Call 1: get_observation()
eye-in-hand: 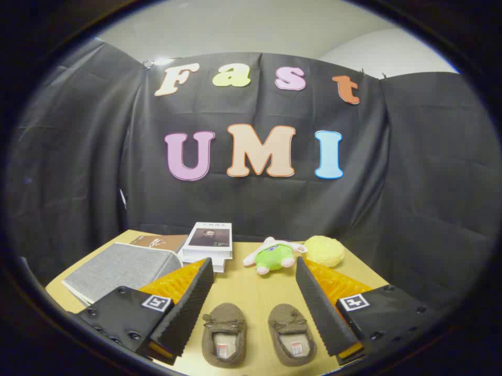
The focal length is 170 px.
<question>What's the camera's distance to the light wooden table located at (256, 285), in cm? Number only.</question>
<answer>45.1</answer>
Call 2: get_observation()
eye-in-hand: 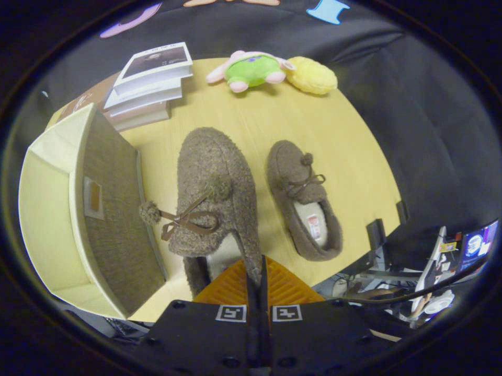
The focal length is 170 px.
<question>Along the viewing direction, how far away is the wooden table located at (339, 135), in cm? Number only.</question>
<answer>39.2</answer>
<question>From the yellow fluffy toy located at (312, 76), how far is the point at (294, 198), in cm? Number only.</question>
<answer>41.0</answer>
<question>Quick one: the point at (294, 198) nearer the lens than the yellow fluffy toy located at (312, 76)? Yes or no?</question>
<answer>yes</answer>
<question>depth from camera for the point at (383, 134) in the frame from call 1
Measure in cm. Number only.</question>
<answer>86.5</answer>
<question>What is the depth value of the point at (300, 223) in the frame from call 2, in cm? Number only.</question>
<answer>22.8</answer>
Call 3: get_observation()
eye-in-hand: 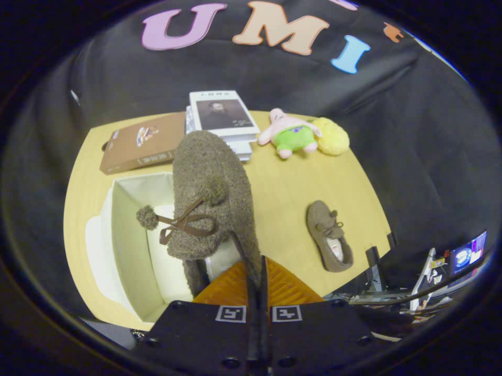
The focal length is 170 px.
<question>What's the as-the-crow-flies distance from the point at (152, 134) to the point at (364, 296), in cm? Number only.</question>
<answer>158.0</answer>
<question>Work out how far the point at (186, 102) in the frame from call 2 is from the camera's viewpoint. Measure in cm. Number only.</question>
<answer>33.1</answer>
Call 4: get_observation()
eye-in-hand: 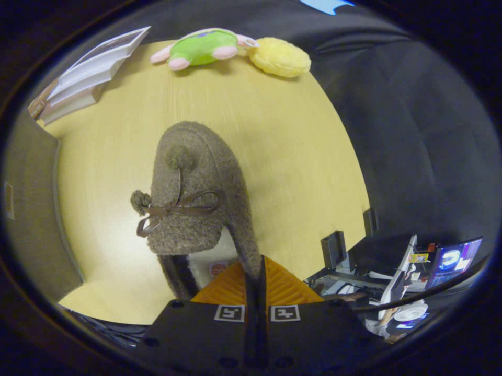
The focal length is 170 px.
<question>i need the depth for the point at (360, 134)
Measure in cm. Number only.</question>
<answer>73.8</answer>
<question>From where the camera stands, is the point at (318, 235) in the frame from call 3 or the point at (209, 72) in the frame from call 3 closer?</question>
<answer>point at (318, 235) in the frame from call 3</answer>
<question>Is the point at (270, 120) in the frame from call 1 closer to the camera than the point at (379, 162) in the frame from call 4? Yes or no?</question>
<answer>no</answer>
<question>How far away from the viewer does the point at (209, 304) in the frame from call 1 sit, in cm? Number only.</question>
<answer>34.8</answer>
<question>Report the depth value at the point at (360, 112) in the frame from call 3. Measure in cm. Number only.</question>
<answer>89.5</answer>
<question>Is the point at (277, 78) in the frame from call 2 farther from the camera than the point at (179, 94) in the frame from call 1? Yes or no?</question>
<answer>no</answer>
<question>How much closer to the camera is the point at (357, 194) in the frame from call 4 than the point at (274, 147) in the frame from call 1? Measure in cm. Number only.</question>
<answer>57.4</answer>
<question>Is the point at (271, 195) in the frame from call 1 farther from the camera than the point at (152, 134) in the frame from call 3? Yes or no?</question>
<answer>yes</answer>
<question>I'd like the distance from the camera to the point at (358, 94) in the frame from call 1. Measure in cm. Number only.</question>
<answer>86.2</answer>
